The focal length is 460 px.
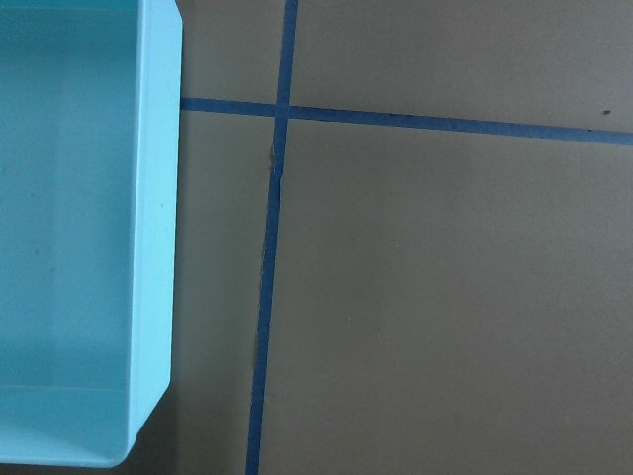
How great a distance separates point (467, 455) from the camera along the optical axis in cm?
36.9

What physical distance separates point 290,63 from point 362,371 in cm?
25.5

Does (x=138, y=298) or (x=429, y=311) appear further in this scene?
(x=429, y=311)

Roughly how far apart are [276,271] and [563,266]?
23.2 centimetres

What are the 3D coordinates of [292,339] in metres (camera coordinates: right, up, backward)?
(-0.021, -0.084, -0.369)

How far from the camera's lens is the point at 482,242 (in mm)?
370

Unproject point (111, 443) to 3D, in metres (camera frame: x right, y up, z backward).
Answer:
(-0.130, -0.131, -0.288)

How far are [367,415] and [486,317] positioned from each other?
4.89 inches

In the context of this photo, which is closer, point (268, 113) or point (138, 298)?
point (138, 298)

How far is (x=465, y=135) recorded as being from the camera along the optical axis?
36.9cm

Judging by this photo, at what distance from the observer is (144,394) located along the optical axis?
29.7cm

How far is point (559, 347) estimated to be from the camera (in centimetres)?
37.0

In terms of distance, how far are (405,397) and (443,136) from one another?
0.213m

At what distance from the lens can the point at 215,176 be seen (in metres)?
0.368

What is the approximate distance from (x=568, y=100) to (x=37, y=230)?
1.442 ft

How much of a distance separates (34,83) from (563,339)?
1.551ft

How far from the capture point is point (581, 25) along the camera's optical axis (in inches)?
14.57

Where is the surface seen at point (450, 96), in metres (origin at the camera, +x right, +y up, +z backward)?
(0.107, 0.113, -0.369)

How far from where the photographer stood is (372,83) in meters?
0.369

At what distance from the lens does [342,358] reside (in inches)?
14.53
